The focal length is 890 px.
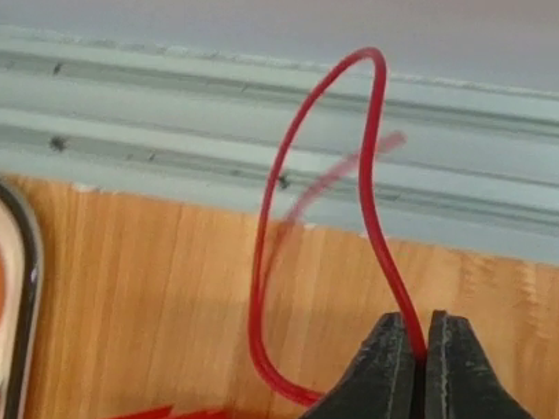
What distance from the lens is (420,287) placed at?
32.9 cm

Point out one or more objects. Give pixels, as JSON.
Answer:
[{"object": "red strand", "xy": [264, 263]}]

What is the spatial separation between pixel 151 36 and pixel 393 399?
334mm

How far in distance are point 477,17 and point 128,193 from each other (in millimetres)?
189

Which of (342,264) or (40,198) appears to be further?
(40,198)

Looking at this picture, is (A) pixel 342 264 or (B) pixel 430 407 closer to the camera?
(B) pixel 430 407

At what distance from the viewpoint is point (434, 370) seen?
115 mm

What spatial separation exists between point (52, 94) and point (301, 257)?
0.172 m

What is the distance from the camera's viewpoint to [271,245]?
356 mm

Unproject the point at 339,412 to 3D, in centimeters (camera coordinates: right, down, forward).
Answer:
(0.7, 2.3, 10.0)

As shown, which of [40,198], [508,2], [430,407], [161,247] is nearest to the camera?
[430,407]

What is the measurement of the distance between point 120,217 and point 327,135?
0.094 metres

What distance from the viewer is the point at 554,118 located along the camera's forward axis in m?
0.354

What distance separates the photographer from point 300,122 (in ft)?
1.291

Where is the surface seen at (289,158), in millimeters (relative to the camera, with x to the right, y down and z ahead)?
(6, -21, 381)

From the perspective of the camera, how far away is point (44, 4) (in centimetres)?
39.6

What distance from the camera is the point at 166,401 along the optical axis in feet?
1.211

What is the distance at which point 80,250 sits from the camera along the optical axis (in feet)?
1.292
